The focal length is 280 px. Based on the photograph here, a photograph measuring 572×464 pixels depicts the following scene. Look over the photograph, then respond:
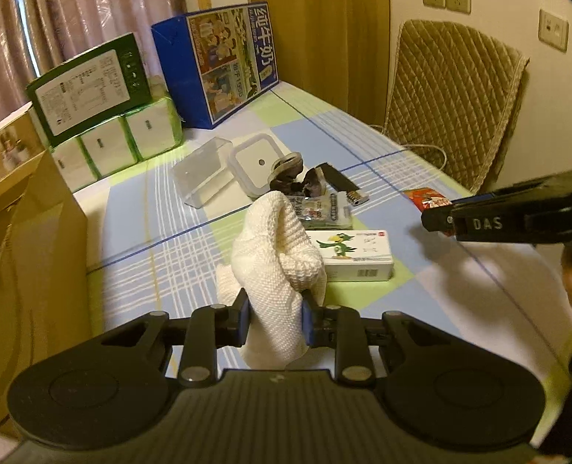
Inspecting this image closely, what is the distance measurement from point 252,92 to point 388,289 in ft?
1.668

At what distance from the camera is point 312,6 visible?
57.1cm

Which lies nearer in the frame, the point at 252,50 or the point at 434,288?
the point at 434,288

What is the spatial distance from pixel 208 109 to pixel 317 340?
0.468 meters

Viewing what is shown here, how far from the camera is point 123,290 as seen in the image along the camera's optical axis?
25.4cm

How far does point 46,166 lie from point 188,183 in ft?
0.629

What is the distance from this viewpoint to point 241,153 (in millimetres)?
309

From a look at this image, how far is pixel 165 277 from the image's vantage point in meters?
0.264

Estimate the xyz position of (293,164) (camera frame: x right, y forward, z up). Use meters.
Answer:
(0.009, 0.290, 0.073)

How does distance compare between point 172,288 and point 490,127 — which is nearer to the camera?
point 172,288

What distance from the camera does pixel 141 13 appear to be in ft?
2.948

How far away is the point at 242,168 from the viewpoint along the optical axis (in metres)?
0.308

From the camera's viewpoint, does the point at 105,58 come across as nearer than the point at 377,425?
No

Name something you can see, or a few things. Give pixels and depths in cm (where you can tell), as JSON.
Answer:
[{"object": "printed packet", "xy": [321, 211], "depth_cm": 27.8}, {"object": "checked table", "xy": [172, 262], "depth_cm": 27.7}, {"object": "blue milk carton", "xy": [225, 63], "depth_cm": 44.7}, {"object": "cardboard box", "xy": [28, 259]}, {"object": "clear container", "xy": [205, 170]}, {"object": "green bird", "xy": [353, 255], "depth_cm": 23.0}]

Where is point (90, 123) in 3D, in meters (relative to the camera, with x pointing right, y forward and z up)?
(-0.320, 0.344, 0.178)

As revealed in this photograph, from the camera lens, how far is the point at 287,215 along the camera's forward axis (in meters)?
0.160

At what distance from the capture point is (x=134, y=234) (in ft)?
1.016

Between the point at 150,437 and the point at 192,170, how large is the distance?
320 mm
